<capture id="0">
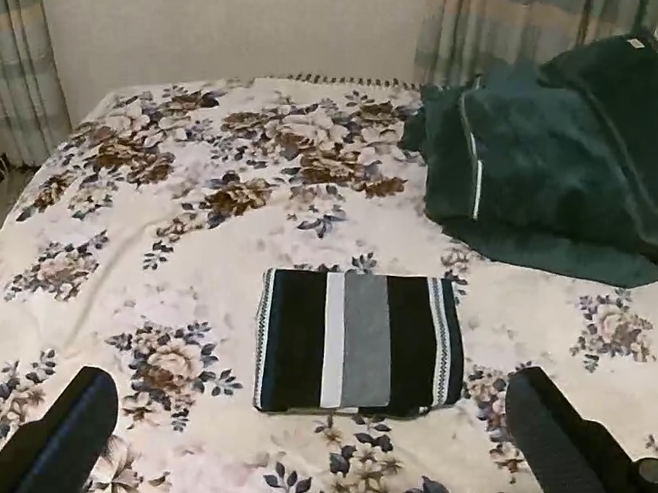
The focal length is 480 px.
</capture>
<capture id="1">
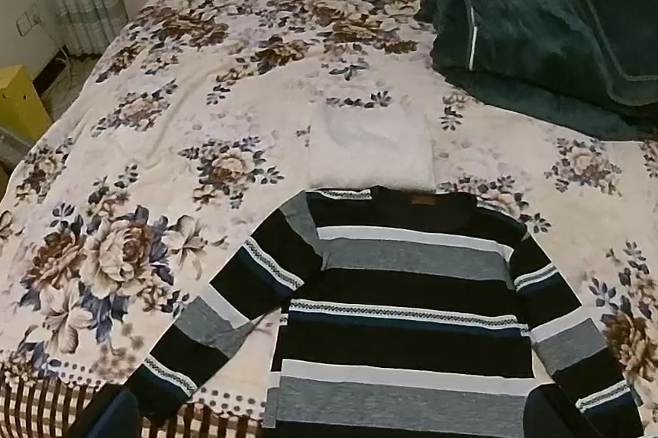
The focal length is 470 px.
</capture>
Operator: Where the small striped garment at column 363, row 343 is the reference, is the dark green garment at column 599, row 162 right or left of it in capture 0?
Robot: Right
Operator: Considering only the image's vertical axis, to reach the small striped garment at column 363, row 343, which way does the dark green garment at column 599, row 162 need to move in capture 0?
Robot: Down
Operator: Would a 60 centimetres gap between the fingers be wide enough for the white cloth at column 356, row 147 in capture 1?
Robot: Yes
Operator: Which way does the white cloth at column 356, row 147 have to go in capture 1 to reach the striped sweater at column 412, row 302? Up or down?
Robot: Down
